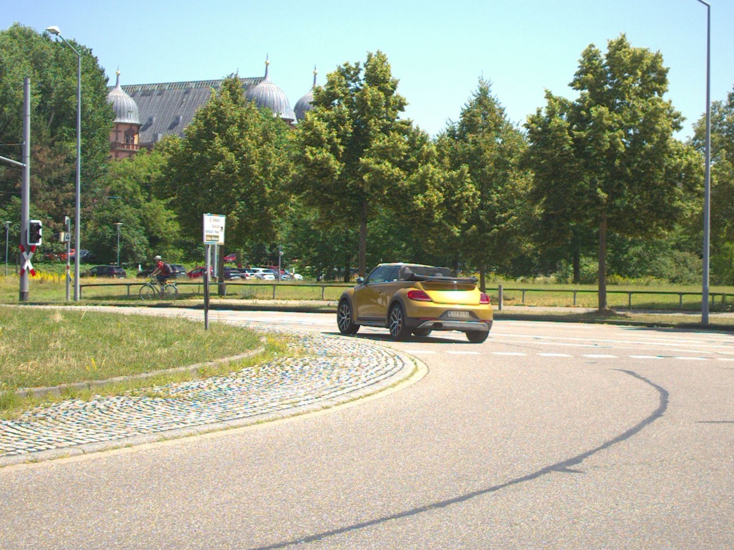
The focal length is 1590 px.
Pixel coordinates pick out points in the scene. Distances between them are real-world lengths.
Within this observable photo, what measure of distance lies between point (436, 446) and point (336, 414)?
95.6 inches

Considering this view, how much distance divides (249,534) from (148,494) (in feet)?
4.59

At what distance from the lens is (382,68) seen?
5809cm

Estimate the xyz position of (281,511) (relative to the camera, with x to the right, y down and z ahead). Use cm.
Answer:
(-49, 136, 916)

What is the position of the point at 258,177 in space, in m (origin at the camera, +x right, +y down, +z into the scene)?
(-3.99, -3.54, 58.19)

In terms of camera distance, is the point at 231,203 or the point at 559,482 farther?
the point at 231,203

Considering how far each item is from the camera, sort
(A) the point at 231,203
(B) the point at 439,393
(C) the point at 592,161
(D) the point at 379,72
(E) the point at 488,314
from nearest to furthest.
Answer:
(B) the point at 439,393
(E) the point at 488,314
(C) the point at 592,161
(D) the point at 379,72
(A) the point at 231,203

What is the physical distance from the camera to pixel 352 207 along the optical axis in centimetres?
6003

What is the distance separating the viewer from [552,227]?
53222 mm

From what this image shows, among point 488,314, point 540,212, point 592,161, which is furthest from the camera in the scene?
point 540,212

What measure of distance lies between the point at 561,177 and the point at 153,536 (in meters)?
44.4

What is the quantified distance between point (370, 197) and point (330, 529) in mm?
49744

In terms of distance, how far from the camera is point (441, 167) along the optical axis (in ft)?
185

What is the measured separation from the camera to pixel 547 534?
860 centimetres

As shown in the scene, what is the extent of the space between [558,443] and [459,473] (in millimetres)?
2284

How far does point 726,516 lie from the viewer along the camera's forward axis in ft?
30.6

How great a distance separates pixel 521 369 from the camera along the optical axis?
21.2 meters

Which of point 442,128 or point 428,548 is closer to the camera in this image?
point 428,548

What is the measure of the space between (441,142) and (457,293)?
30.6m

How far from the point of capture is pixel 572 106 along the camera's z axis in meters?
49.8

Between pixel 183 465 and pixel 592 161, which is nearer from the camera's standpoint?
pixel 183 465

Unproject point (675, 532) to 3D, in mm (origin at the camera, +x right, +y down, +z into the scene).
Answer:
(1713, 1422, 8810)

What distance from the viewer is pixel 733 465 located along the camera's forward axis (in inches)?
466
